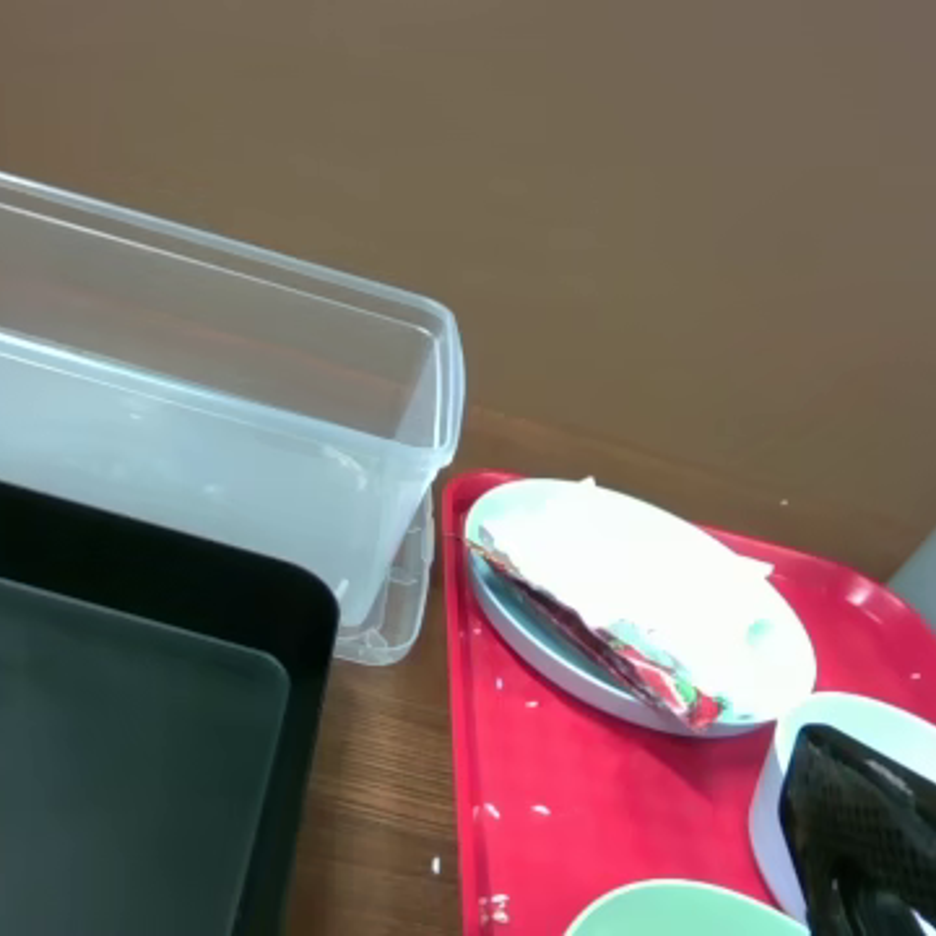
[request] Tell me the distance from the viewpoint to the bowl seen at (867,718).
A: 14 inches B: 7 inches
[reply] A
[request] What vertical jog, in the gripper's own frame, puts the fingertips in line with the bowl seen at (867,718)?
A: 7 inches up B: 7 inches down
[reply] B
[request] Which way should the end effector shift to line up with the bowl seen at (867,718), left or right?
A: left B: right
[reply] B
